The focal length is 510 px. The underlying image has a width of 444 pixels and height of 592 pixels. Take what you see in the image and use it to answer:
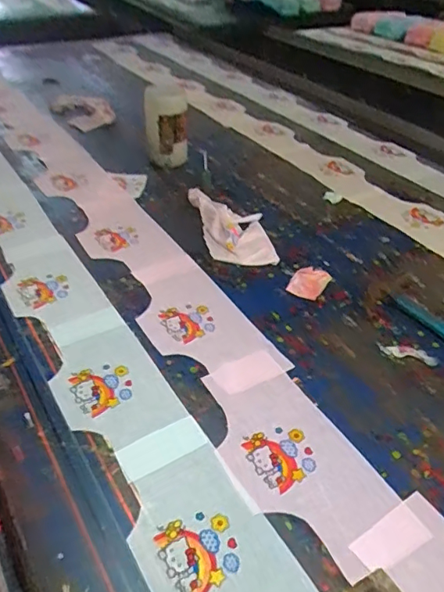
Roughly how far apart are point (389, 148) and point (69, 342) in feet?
3.06

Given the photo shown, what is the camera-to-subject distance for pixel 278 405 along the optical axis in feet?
2.16

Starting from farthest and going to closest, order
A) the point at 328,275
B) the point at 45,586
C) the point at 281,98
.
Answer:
the point at 281,98 → the point at 328,275 → the point at 45,586

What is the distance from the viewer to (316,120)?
4.617ft

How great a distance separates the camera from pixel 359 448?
0.62 m

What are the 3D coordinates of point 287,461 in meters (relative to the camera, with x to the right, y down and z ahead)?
(0.077, 0.194, 0.605)

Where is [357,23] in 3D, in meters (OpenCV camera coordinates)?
(0.588, -1.184, 2.206)

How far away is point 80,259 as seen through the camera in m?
0.90

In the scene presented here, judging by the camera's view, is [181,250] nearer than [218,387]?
No

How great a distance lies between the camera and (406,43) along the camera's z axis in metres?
2.07

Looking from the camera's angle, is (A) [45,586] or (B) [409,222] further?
(B) [409,222]

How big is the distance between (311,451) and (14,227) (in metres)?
0.66

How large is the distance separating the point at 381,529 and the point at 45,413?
41.2 centimetres

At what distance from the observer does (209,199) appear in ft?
3.30

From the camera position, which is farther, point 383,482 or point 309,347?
point 309,347

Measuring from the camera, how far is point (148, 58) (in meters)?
1.72

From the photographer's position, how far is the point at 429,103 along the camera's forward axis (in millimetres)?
1657

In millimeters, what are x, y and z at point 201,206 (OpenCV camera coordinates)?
(-40, -171, 976)

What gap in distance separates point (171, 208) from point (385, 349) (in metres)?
0.49

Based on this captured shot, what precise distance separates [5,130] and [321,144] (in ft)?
2.60

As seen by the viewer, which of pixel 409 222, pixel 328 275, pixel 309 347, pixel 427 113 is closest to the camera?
pixel 309 347

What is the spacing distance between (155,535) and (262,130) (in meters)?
1.05

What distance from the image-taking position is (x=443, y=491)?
58.3 cm
